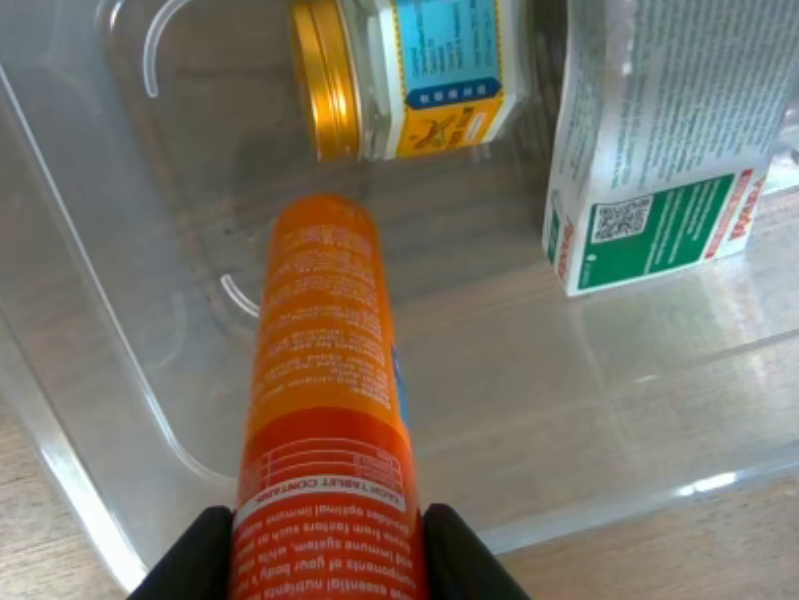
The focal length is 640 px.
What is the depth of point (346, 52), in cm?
13.7
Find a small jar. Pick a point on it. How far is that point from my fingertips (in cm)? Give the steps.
Where the fingertips would meet: at (328, 540), depth ≈ 9.5 cm
Small jar: at (415, 75), depth ≈ 13.6 cm
Ahead = object depth - fingertip depth = 13.6 - 9.5 = 4.1 cm
Right of the fingertips ≈ 1.8 cm
Down from the fingertips ≈ -8.4 cm
Straight-line distance = sqrt(ahead^2 + right^2 + down^2) = sqrt(4.1^2 + 1.8^2 + (-8.4)^2) = 9.5 cm
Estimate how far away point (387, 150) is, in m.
0.150
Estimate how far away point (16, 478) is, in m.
0.221
